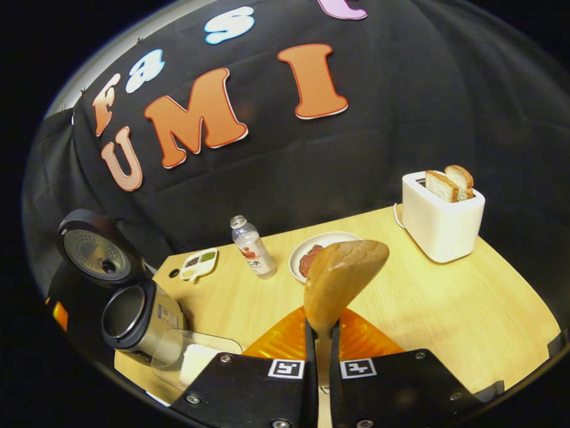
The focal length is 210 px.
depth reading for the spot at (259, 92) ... 52.1 centimeters
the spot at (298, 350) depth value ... 8.0 centimeters
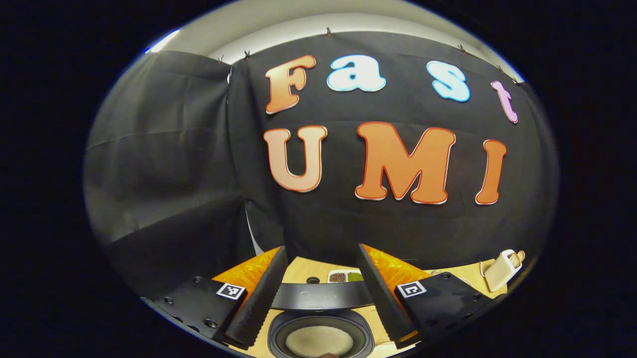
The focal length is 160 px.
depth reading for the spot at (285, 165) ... 71.8 centimeters
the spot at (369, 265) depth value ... 10.6 centimeters
